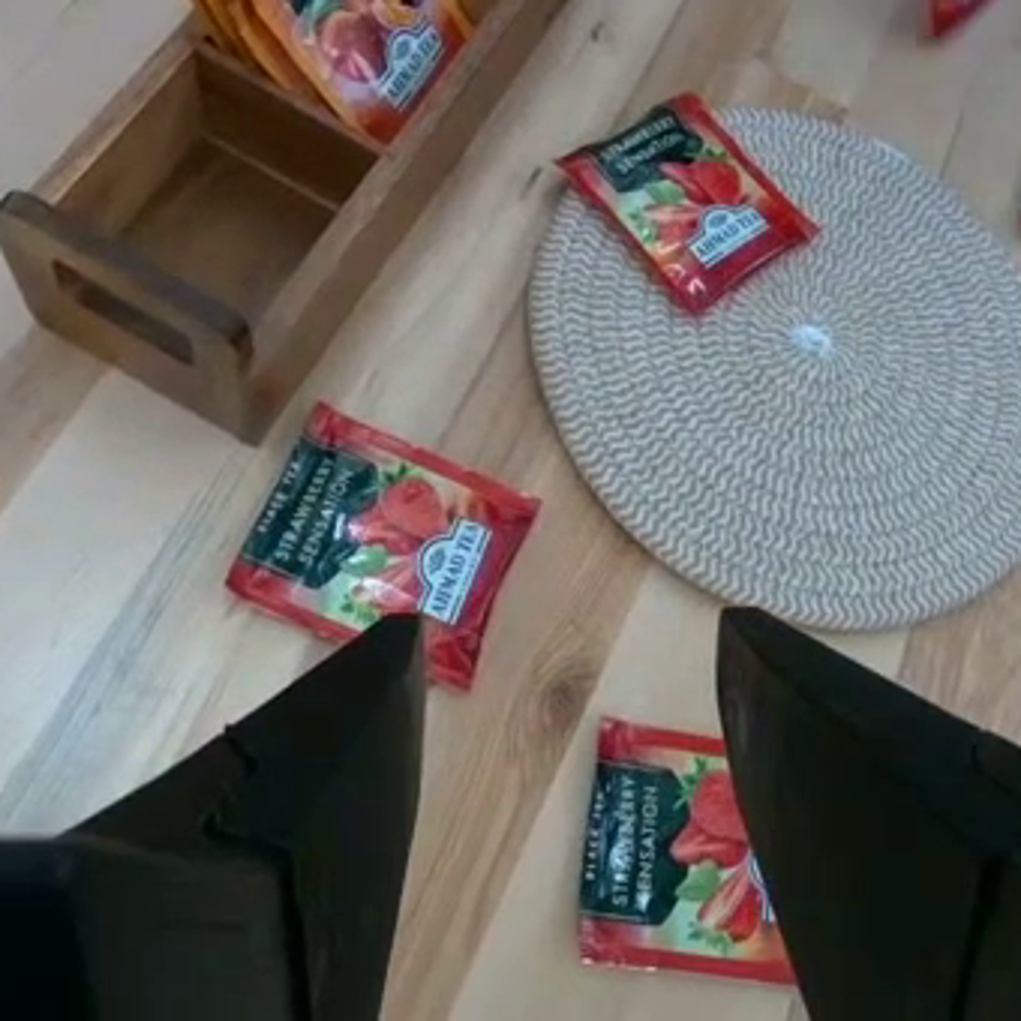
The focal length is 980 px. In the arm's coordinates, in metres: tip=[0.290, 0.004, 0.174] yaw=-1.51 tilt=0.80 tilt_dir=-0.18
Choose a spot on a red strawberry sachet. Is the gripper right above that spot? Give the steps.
Red strawberry sachet: at (385, 536)
Going straight down, the gripper lands at: (377, 815)
Offset right in the picture ≈ -0.002 m
Offset up in the picture ≈ 0.077 m
Picture right, in the arm's axes = (cos(yaw), sin(yaw)) = (cos(-1.51), sin(-1.51)) = (0.061, -0.998)
Picture up, in the arm's axes = (-sin(yaw), cos(yaw)) = (0.998, 0.061)
Move = offset right × picture right + offset up × picture up = -0.002 × (0.061, -0.998) + 0.077 × (0.998, 0.061) = (0.077, 0.007) m
Goal = tip + move = (0.290, 0.004) + (0.077, 0.007) = (0.367, 0.011) m
Distance to move = √(0.077² + 0.007²) = 0.077 m
Lined up (within 0.02 m)? 0.077 ≥ 0.02, so no
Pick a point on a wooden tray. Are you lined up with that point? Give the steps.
Wooden tray: at (199, 238)
Going straight down, the gripper lands at: (377, 815)
Offset right in the picture ≈ -0.066 m
Offset up in the picture ≈ 0.169 m
Picture right, in the arm's axes = (cos(yaw), sin(yaw)) = (cos(-1.51), sin(-1.51)) = (0.061, -0.998)
Picture up, in the arm's axes = (-sin(yaw), cos(yaw)) = (0.998, 0.061)
Move = offset right × picture right + offset up × picture up = -0.066 × (0.061, -0.998) + 0.169 × (0.998, 0.061) = (0.165, 0.076) m
Goal = tip + move = (0.290, 0.004) + (0.165, 0.076) = (0.455, 0.080) m
Distance to move = √(0.165² + 0.076²) = 0.182 m
Lined up (within 0.02 m)? 0.182 ≥ 0.02, so no
